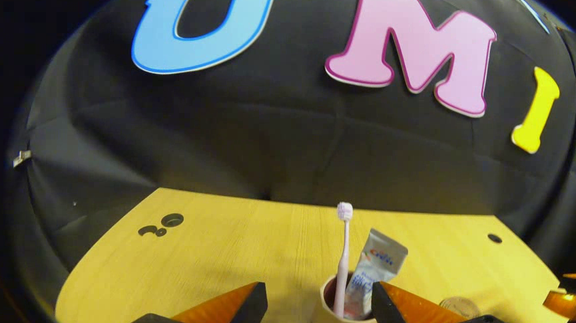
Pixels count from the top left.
Between pixel (363, 165) and pixel (246, 245), which is nearer the lens? Reply in plain English.
Answer:
The nearer one is pixel (246, 245).
Under 30 cm from the camera, pixel (200, 168)?
Answer:
no
Estimate how far from the lens pixel (319, 191) is. Reply in plain English.
Answer:
About 46.2 cm.
Is the separation between pixel (222, 217) and the camera under 30 cm?
Answer:
no
Give the depth of pixel (291, 53) relative to the camera. Reply in plain English.
Answer:
The camera is 31.5 cm from pixel (291, 53).
Let me know the depth of pixel (500, 163). Reply in plain English.
Answer:
Pixel (500, 163) sits about 35.2 cm away.
